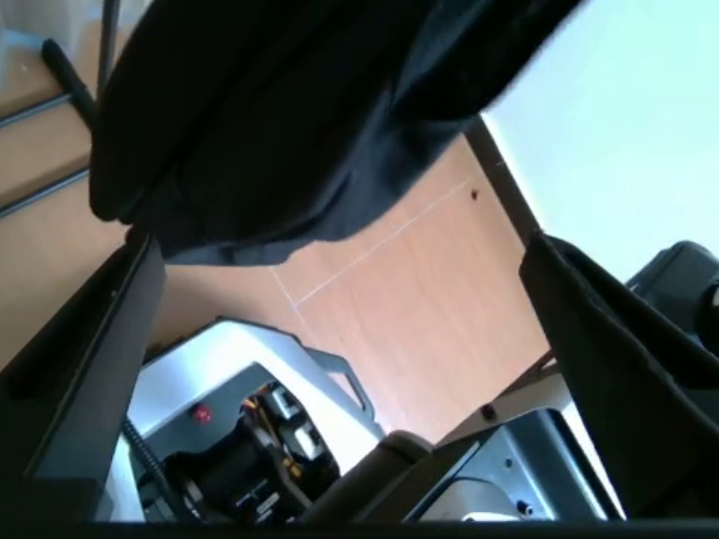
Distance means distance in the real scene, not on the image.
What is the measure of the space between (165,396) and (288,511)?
0.317m

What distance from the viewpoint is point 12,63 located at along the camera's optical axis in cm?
97.1

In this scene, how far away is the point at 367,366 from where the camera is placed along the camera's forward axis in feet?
4.289

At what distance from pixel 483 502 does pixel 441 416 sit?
1.087 metres

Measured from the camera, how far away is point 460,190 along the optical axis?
1.572 metres

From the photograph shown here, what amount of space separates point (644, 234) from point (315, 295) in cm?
90.8

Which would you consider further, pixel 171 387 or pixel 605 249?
pixel 605 249

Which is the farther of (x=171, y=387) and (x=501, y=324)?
(x=501, y=324)

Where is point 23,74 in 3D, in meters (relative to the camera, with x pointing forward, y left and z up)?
(0.980, 0.719, 0.420)

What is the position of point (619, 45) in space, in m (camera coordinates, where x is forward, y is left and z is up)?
(1.203, -0.600, 0.522)

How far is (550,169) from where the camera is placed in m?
1.500

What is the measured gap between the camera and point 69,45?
1008mm

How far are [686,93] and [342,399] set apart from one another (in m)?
1.014

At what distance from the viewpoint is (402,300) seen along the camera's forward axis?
1394mm

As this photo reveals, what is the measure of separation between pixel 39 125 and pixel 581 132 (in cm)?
132.8

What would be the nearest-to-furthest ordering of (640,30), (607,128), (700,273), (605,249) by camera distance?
(700,273), (640,30), (607,128), (605,249)

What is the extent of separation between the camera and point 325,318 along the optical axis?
49.81 inches

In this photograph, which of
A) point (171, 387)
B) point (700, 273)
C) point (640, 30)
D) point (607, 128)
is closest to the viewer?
point (700, 273)

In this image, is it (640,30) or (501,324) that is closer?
(640,30)

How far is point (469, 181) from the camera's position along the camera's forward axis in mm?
1598

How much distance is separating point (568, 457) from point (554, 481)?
25 mm

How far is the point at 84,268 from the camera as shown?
0.993 meters

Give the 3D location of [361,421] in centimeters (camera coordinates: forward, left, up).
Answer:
(99.4, -0.2, -30.4)
